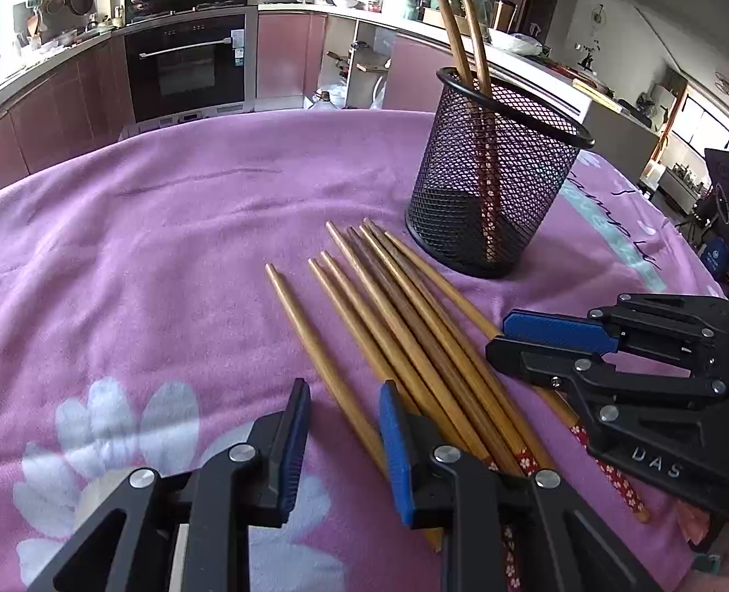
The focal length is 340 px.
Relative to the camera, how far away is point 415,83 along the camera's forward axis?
3.327ft

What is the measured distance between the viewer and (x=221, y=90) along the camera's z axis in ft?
5.694

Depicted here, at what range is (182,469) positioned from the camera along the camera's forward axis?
0.096m

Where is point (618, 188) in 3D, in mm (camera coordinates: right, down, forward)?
(372, -159, 367)

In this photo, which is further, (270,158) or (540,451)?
(270,158)

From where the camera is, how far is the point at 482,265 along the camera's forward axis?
0.596 ft

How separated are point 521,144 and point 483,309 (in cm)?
8.6

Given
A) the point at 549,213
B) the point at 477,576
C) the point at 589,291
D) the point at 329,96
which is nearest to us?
the point at 477,576

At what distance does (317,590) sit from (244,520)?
0.172 ft

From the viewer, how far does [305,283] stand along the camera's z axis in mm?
161

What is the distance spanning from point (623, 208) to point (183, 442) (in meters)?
0.482

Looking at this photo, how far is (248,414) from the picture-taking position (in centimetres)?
11.5

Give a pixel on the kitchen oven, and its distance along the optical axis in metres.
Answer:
[188,63], 1.476 metres

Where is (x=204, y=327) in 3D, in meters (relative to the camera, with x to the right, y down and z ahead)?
(-0.069, 0.014, 0.134)

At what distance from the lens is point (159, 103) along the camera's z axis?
1.579 meters

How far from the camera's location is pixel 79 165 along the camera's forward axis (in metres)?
0.183

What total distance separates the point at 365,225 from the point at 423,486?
0.152 m

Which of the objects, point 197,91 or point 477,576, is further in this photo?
point 197,91
